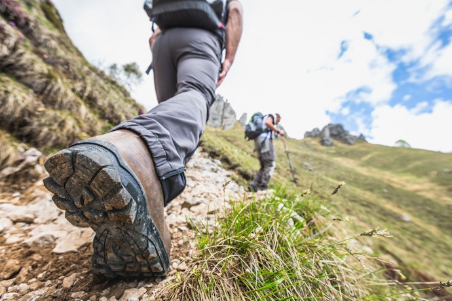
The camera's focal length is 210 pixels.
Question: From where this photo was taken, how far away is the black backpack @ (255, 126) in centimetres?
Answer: 388 cm.

